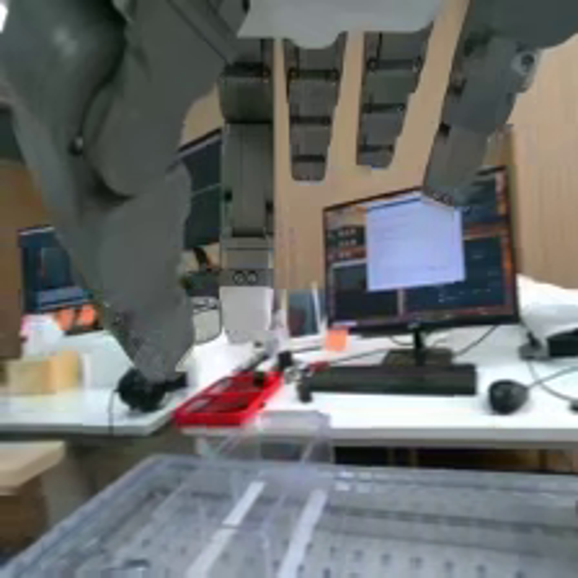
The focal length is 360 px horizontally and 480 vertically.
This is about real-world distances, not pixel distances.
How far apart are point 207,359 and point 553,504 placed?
103.5cm

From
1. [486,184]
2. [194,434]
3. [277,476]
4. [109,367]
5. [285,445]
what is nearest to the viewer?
[277,476]

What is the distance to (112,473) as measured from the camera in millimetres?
675

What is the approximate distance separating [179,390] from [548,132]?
2399 mm

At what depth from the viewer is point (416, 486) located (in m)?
0.394

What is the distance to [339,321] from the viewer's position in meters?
1.140

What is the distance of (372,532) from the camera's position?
0.344m

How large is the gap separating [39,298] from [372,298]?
5.350ft

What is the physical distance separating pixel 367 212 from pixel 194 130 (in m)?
2.649

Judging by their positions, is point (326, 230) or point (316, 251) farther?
point (316, 251)

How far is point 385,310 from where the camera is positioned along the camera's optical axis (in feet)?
3.519

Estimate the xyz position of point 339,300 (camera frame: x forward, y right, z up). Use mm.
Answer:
(1145, 150, -31)

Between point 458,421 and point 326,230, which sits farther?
point 326,230

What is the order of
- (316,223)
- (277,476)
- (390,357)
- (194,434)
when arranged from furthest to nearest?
(316,223) → (390,357) → (194,434) → (277,476)

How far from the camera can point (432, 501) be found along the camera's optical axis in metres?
0.367

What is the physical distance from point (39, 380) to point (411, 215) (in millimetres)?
1433

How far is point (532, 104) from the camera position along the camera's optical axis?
218.8cm

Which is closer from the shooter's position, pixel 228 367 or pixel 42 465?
pixel 42 465

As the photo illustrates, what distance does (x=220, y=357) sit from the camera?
1281 mm

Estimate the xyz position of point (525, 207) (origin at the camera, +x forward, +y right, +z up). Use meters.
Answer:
(2.205, 1.461, 0.380)

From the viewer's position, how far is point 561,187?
84.08 inches

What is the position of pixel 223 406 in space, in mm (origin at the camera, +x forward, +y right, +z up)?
(903, -178, -228)

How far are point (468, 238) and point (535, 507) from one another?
734 millimetres
